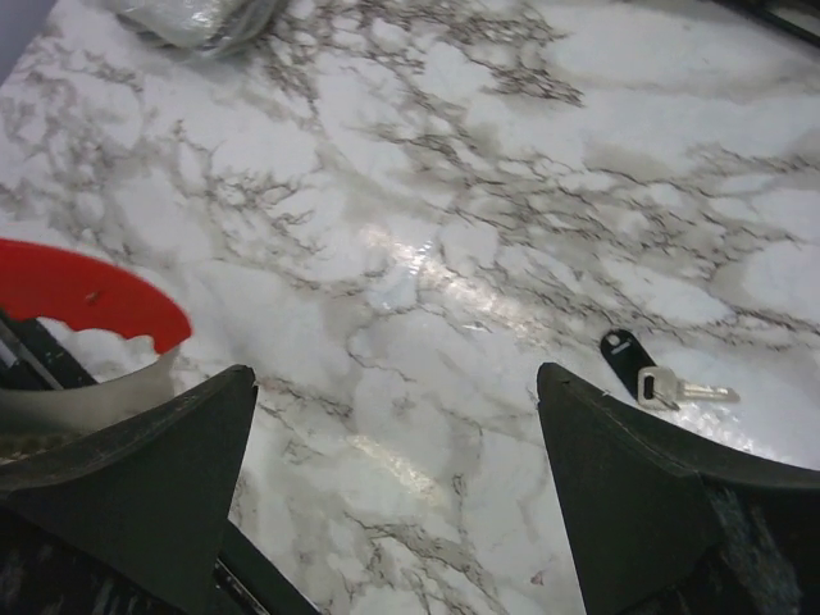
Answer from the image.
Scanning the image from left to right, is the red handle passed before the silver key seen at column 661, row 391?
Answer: yes
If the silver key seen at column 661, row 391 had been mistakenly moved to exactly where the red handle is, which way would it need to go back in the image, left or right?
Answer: right
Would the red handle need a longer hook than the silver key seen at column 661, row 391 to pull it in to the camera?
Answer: no
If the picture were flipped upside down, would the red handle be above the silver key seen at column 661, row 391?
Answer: no
